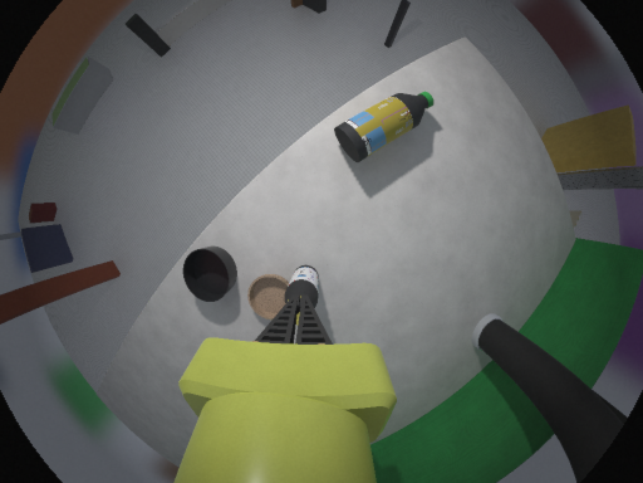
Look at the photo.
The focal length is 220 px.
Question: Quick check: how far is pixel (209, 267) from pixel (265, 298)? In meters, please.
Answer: 0.117 m

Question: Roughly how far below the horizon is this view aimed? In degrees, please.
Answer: 83°

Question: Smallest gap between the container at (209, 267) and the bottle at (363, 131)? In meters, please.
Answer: 0.259 m

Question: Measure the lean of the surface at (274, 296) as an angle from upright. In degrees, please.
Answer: 90°

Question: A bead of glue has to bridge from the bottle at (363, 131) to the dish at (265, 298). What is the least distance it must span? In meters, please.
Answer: 0.218 m

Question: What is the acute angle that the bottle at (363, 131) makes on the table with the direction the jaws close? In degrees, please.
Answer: 35°

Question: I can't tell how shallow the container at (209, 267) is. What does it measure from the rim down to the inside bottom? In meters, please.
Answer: 0.035 m

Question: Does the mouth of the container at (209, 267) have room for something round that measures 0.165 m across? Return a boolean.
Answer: False

